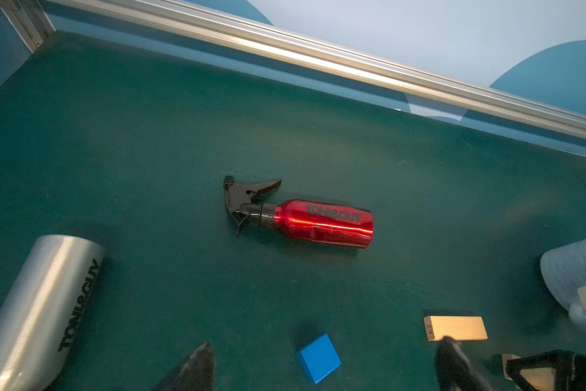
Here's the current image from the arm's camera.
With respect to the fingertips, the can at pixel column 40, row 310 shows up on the left side of the frame.
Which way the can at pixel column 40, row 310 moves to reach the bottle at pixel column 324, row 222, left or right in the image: right.
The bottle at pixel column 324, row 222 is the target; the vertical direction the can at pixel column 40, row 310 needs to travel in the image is up.
